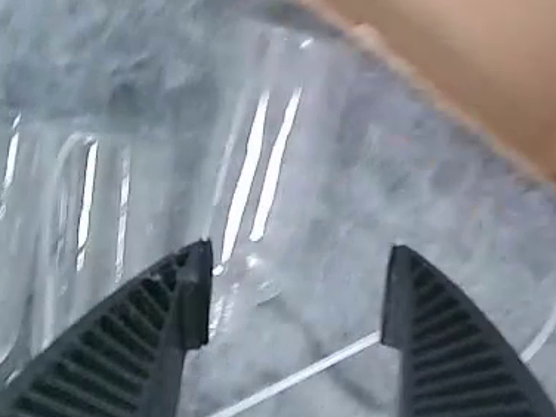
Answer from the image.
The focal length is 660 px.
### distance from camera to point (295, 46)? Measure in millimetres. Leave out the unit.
245

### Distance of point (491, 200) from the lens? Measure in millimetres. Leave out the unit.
254

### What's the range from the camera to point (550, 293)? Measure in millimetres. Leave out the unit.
259

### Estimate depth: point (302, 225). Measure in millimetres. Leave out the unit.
255

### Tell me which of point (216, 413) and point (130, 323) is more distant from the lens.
point (216, 413)

